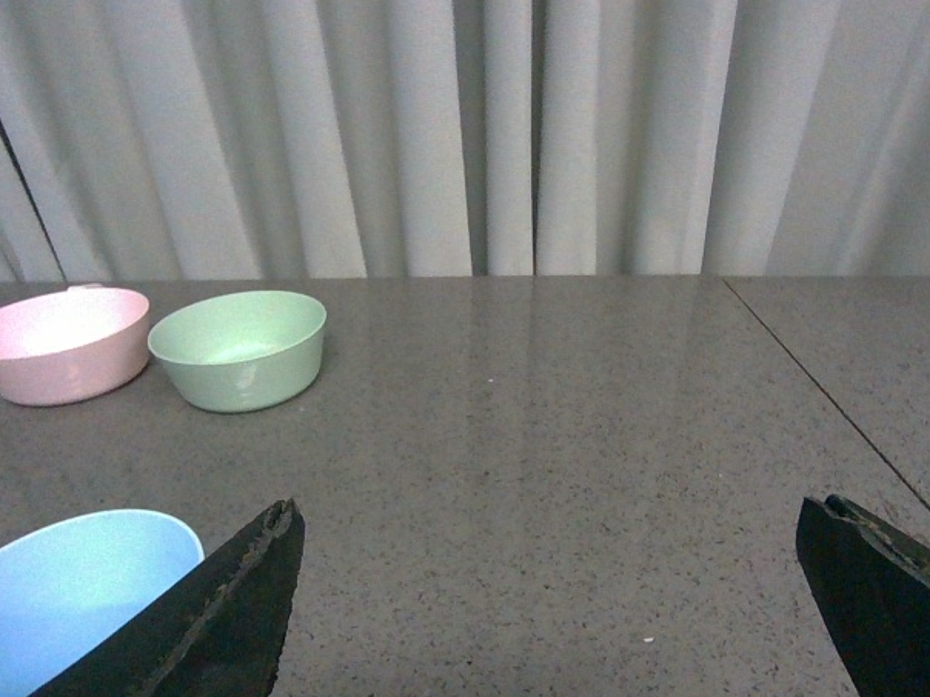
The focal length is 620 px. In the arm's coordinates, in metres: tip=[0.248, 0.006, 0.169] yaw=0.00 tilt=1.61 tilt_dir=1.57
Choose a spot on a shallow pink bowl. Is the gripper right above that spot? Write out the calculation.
Shallow pink bowl: pixel (62, 360)
Spot straight below the gripper: below the picture
Offset right in the picture ≈ -0.291 m
Offset up in the picture ≈ 0.282 m
Picture right, in the arm's axes = (cos(yaw), sin(yaw)) = (cos(0.00), sin(0.00)) = (1.000, 0.000)
Picture up, in the arm's axes = (-sin(yaw), cos(yaw)) = (0.000, 1.000)
Move = offset right × picture right + offset up × picture up = -0.291 × (1.000, 0.000) + 0.282 × (0.000, 1.000) = (-0.291, 0.282) m
Target = tip + move = (0.248, 0.006) + (-0.291, 0.282) = (-0.043, 0.288) m
Length of the move = √((-0.291)² + 0.282²) = 0.405 m
Lined up (within 0.02 m)? 0.405 ≥ 0.02, so no
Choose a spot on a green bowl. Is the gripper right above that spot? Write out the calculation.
Green bowl: pixel (224, 333)
Spot straight below the gripper: below the picture
Offset right in the picture ≈ -0.216 m
Offset up in the picture ≈ 0.362 m
Picture right, in the arm's axes = (cos(yaw), sin(yaw)) = (cos(0.00), sin(0.00)) = (1.000, 0.000)
Picture up, in the arm's axes = (-sin(yaw), cos(yaw)) = (0.000, 1.000)
Move = offset right × picture right + offset up × picture up = -0.216 × (1.000, 0.000) + 0.362 × (0.000, 1.000) = (-0.216, 0.362) m
Target = tip + move = (0.248, 0.006) + (-0.216, 0.362) = (0.032, 0.368) m
Length of the move = √((-0.216)² + 0.362²) = 0.422 m
Lined up (within 0.02 m)? 0.422 ≥ 0.02, so no
